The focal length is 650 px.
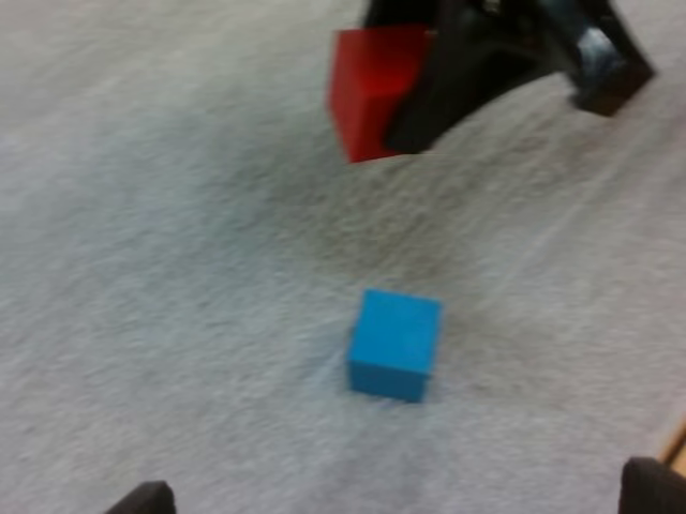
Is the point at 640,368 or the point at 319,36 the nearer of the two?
the point at 640,368

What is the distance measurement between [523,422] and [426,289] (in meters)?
0.088

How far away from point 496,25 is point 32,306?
27.6cm

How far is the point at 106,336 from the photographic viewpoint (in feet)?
1.128

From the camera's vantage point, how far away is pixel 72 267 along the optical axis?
366mm

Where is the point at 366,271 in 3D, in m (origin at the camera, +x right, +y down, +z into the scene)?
(0.006, 0.002, 0.372)

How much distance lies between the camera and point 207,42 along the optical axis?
475 millimetres

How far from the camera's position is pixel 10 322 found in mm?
347

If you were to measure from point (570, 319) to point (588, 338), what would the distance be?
0.013m

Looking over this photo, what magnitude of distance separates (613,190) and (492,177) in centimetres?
6.9

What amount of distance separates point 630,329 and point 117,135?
32.5 cm

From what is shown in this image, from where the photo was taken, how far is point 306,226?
384 mm

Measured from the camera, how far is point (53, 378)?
1.076 feet

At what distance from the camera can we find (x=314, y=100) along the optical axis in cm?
44.6

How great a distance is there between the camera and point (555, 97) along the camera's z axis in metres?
0.425

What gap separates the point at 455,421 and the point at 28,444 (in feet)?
0.659

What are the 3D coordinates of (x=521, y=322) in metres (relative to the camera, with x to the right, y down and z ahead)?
(0.086, 0.028, 0.339)

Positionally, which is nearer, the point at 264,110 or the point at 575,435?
the point at 575,435

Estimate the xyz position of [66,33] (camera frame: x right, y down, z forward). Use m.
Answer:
(-0.214, -0.174, 0.487)

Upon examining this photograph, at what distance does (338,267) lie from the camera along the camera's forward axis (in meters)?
0.372
